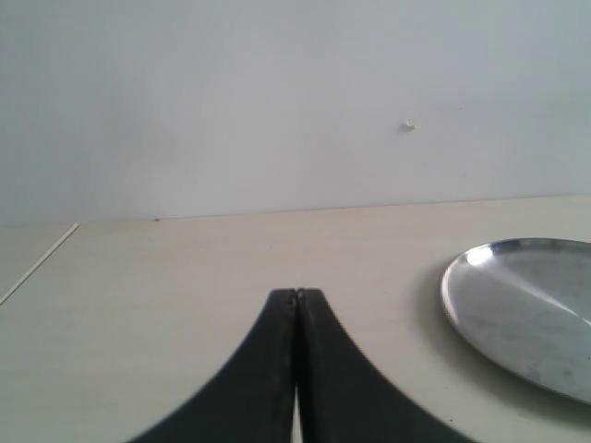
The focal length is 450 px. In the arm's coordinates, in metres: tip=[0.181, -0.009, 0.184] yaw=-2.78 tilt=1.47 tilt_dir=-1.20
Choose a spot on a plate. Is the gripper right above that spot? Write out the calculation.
Plate: at (522, 309)
Where the gripper would land: below the image
Error right in the image ≈ 0.209 m
Error up in the image ≈ 0.264 m
Image right, in the arm's axes = (cos(yaw), sin(yaw)) = (cos(-2.78), sin(-2.78)) = (-0.935, -0.354)
Image up, in the arm's axes = (-sin(yaw), cos(yaw)) = (0.354, -0.935)
Move = error right · image right + error up · image up = 0.209 · (-0.935, -0.354) + 0.264 · (0.354, -0.935) = (-0.102, -0.321) m
Target = tip + move = (0.181, -0.009) + (-0.102, -0.321) = (0.079, -0.330) m
Distance to move = √((-0.102)² + (-0.321)²) = 0.337 m
Lined up (within 0.02 m)? 0.337 ≥ 0.02, so no
